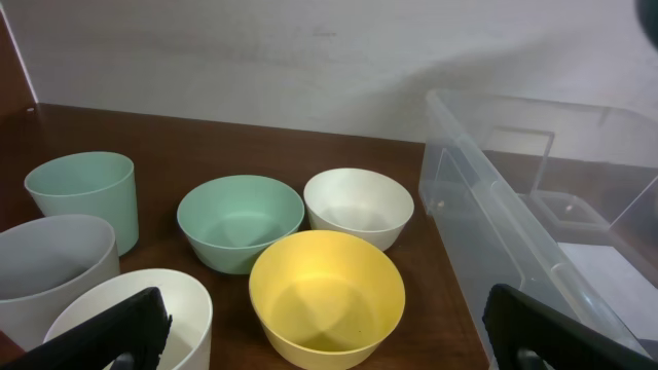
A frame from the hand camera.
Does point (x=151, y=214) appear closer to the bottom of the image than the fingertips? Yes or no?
No.
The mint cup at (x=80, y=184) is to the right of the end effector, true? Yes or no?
No.
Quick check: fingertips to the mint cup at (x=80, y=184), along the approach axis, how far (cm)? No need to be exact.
Still 21 centimeters.
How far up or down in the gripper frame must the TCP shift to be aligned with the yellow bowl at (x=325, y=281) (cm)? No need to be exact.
It's 14 centimeters down.
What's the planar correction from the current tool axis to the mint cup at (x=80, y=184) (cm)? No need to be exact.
It's 24 centimeters left and 6 centimeters down in the gripper's frame.
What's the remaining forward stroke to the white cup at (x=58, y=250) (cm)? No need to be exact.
Roughly 12 centimeters ahead of the tips.
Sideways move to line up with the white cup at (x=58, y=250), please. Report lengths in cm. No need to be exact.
That's 20 centimeters left.
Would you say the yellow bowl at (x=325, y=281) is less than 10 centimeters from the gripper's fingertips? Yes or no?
No.
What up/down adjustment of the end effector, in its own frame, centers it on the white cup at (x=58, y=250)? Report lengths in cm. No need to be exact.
Go 7 centimeters down.
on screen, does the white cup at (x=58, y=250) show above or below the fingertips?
In the 2D image, the white cup at (x=58, y=250) is above the fingertips.
